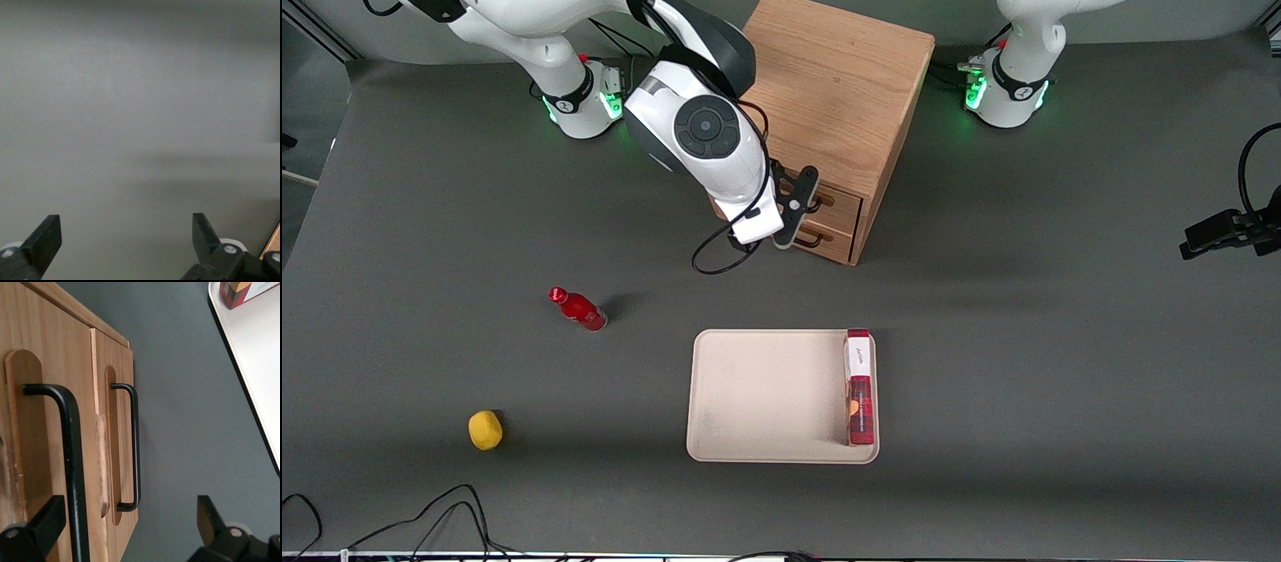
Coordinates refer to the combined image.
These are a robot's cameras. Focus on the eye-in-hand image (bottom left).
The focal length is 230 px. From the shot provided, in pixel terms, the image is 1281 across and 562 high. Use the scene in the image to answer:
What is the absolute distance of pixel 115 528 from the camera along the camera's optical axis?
1.007ft

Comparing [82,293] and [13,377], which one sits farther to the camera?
[82,293]

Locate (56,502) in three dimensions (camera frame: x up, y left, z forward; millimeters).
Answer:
(-46, 48, 129)

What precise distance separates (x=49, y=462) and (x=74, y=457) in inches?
1.34

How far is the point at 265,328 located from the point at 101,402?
278 millimetres

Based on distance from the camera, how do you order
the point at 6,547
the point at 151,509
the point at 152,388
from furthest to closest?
1. the point at 151,509
2. the point at 152,388
3. the point at 6,547

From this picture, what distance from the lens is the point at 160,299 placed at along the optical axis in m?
0.37

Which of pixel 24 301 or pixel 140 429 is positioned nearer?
pixel 24 301

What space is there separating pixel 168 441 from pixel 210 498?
0.422ft

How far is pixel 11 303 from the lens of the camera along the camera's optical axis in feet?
0.45

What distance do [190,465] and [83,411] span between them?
0.810 ft

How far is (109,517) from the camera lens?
283 mm

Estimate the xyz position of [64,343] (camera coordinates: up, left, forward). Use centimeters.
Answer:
(6.6, 6.4, 19.0)

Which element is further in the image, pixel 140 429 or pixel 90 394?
pixel 140 429

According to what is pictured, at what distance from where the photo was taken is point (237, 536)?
0.09 metres

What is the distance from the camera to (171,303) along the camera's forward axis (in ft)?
1.21

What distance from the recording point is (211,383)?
37.3cm

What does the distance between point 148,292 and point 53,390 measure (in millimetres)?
317

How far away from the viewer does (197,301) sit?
1.177 feet

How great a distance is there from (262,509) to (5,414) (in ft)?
1.36

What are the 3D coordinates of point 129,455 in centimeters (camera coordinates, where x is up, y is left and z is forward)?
(-5.3, 1.7, 34.7)

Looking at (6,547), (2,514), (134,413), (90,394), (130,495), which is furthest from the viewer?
(130,495)

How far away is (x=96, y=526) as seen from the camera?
252mm
